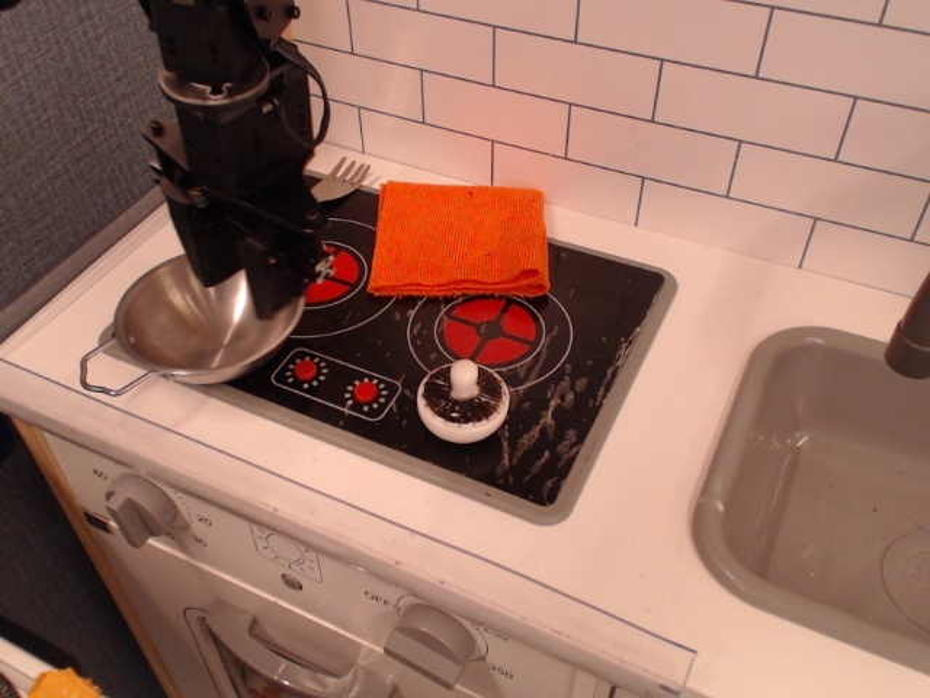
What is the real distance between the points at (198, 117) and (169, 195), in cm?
5.5
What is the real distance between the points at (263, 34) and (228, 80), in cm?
2.1
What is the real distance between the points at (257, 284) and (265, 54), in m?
0.092
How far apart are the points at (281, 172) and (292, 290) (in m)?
0.057
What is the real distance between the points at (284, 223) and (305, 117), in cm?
4.5
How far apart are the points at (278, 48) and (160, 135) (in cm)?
7.0
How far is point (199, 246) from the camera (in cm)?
39.2
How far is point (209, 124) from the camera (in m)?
0.329
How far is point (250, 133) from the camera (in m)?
0.339
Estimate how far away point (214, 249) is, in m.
0.400
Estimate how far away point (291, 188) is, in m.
0.353
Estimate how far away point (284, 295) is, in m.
0.391
